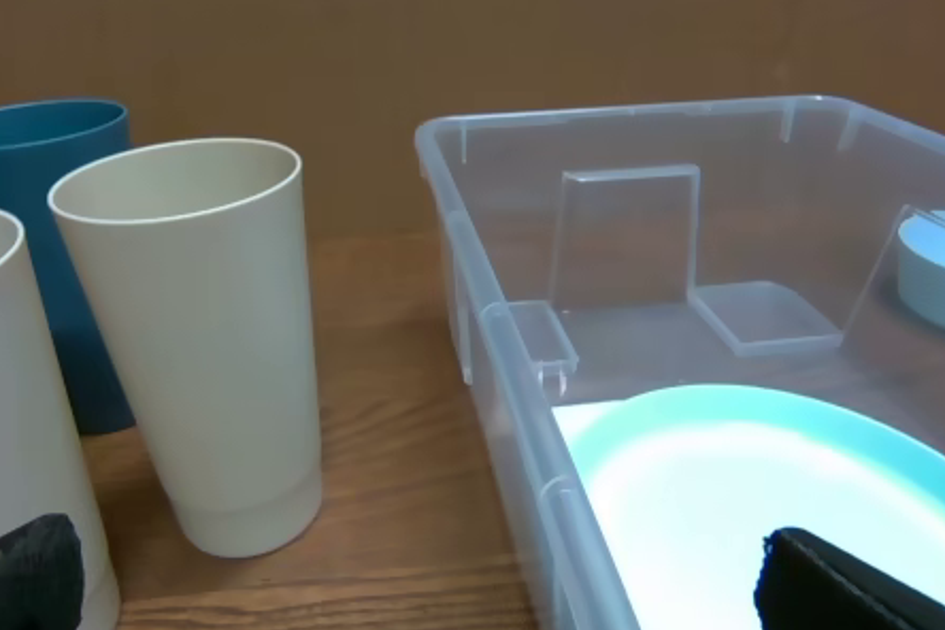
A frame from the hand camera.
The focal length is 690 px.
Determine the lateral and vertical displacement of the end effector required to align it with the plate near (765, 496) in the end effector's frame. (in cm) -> It's 15 cm right and 14 cm down in the gripper's frame.
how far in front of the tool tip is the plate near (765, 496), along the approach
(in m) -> Something like 0.17 m.
